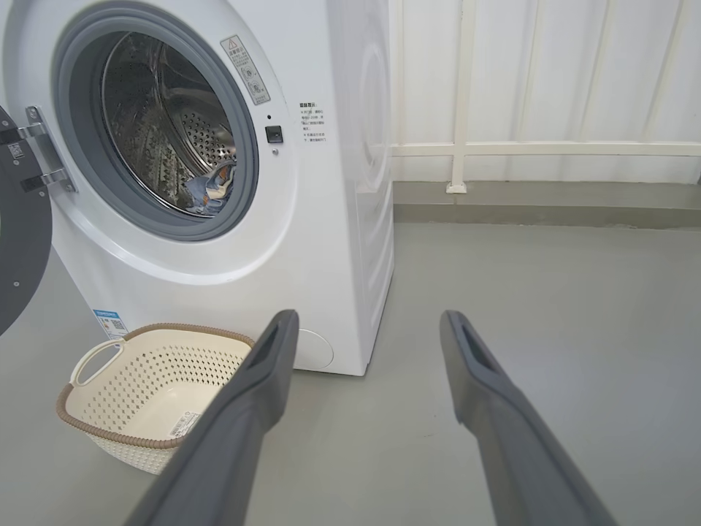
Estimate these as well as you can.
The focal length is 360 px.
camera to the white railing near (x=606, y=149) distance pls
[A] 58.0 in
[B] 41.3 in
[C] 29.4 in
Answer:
B
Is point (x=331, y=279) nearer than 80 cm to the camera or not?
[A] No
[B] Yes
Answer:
B
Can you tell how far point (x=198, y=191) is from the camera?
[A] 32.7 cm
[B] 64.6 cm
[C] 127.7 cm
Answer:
B
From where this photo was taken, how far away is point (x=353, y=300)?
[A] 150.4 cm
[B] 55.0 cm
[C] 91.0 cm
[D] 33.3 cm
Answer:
B
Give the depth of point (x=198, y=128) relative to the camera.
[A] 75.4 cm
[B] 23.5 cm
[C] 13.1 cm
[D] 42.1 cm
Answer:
A
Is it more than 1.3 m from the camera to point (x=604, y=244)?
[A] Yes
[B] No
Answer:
B
